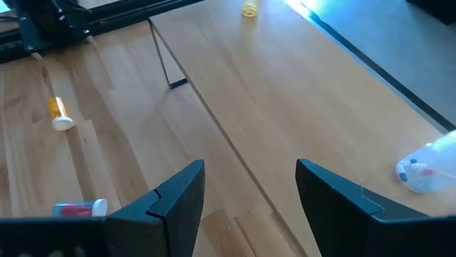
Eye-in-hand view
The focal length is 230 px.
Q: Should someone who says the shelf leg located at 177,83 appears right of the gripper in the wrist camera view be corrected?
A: yes
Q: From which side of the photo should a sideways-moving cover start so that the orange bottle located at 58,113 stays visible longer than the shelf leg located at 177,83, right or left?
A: right
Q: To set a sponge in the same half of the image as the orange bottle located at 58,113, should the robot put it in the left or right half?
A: left
